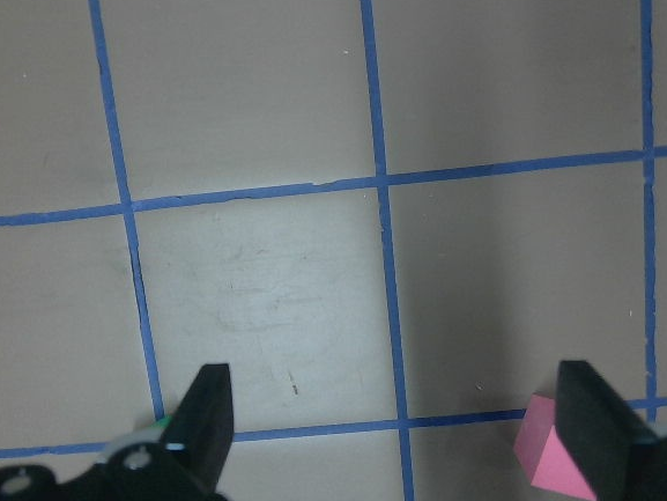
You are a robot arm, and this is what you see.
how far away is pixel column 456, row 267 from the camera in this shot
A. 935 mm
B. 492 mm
B. 492 mm
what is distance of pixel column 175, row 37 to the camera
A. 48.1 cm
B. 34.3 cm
A. 48.1 cm
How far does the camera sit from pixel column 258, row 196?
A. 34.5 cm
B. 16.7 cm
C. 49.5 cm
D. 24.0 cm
C. 49.5 cm
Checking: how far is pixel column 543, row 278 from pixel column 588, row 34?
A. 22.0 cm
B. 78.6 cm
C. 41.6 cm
A. 22.0 cm
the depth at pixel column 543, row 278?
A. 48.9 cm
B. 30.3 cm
A. 48.9 cm
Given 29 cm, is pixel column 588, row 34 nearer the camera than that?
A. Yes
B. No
B. No
